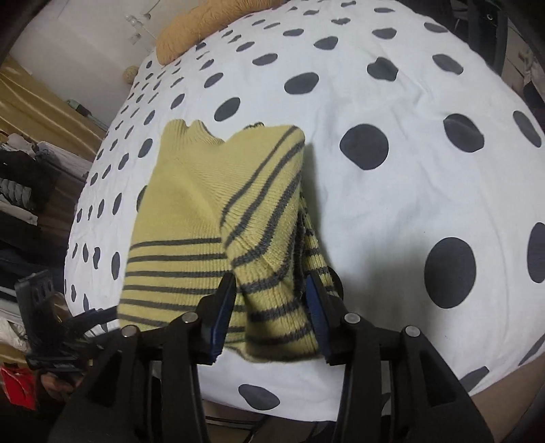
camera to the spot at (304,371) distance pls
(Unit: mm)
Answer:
about 176 mm
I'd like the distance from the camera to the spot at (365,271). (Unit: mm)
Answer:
about 175 mm
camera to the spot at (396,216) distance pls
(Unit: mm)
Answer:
about 177 mm
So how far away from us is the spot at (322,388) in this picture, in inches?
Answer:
about 6.3 in
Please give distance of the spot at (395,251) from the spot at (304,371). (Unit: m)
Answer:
about 0.151 m
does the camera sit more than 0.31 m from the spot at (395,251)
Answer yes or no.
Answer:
no
